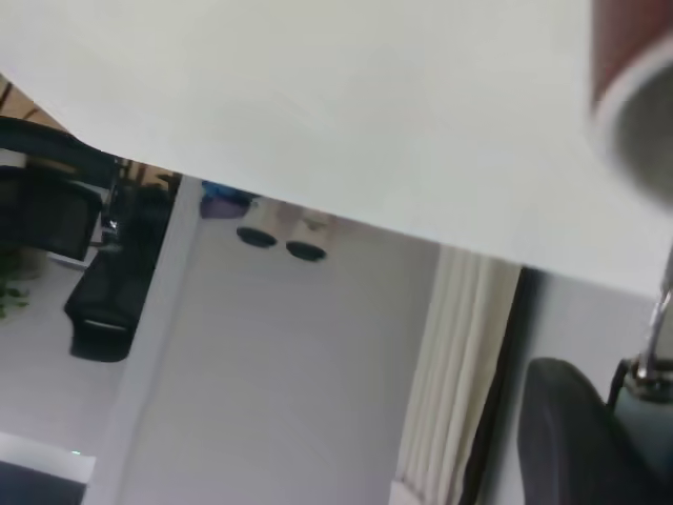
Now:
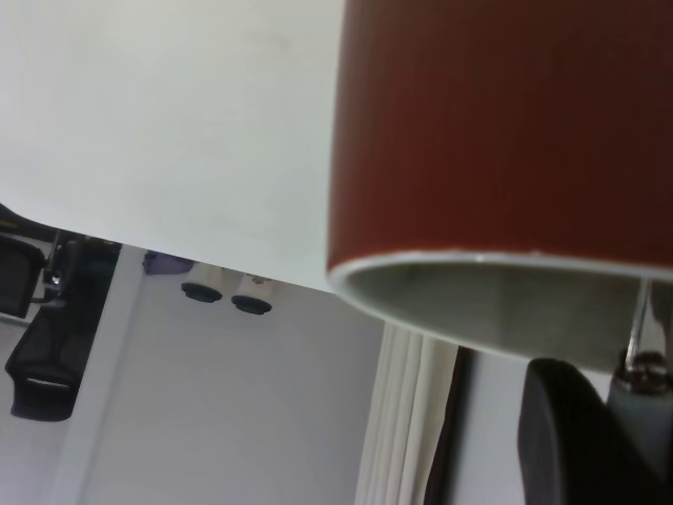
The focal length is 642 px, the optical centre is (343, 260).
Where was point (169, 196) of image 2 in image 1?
[241, 117]
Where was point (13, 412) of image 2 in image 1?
[71, 353]
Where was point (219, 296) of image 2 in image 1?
[274, 241]
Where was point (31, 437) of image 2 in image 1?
[89, 375]
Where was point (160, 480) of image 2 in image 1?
[214, 419]
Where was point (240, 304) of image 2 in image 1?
[294, 250]
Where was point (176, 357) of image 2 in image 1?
[230, 301]
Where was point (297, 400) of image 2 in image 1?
[348, 348]
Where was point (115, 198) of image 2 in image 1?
[183, 120]
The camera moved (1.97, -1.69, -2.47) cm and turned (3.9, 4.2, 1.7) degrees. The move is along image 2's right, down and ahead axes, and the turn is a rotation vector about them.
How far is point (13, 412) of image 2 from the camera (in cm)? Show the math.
Same point in image 1: (71, 353)
Lens distortion: small
With the camera's turn undone = (71, 353) rotated by (-3.9, -4.2, -1.7) degrees = (13, 411)
Shift in y = 411 − 412 = -1 px, too small to triangulate
Estimated depth ≈ 295.9 cm
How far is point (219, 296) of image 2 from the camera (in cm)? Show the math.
Same point in image 1: (274, 241)
Lens distortion: small
With the camera's turn undone = (274, 241) rotated by (-3.9, -4.2, -1.7) degrees = (226, 288)
Shift in y = 288 − 296 = -8 px, too small to triangulate
Estimated depth ≈ 147.8 cm
